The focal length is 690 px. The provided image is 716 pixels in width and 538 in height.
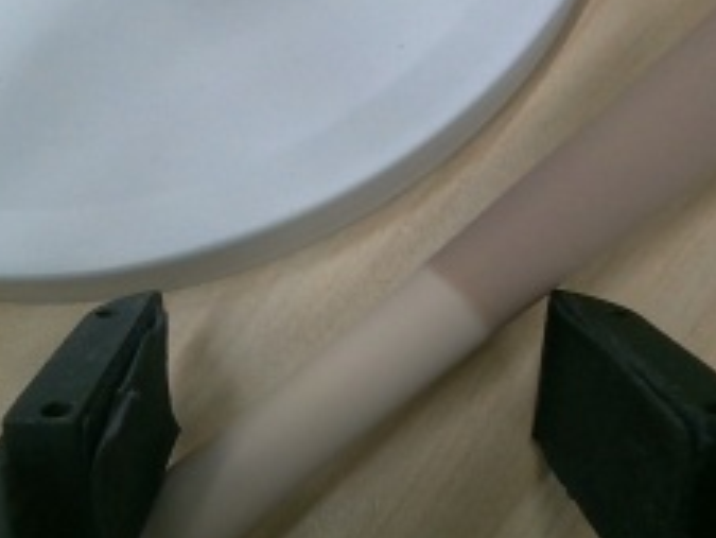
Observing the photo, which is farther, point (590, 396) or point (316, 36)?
point (316, 36)

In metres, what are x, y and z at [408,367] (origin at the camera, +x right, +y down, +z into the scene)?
(0.007, 0.015, 0.105)

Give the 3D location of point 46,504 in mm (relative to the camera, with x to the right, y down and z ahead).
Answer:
(-31, 23, 64)

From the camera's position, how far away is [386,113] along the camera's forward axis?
11.6 centimetres

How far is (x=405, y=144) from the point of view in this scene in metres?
0.11

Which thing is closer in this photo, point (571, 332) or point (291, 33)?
point (571, 332)

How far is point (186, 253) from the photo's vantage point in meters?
0.11

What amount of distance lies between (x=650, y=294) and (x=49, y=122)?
0.346 feet

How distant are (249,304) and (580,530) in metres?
0.06

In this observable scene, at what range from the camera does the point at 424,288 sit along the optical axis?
108mm

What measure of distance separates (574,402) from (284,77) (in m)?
0.07

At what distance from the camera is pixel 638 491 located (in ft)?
0.24

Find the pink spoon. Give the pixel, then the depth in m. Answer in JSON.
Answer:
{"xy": [504, 218], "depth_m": 0.112}

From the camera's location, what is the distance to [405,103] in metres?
0.12

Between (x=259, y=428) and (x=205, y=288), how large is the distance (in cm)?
3.1

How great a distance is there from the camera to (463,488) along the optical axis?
4.27 inches

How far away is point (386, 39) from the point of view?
0.12 metres
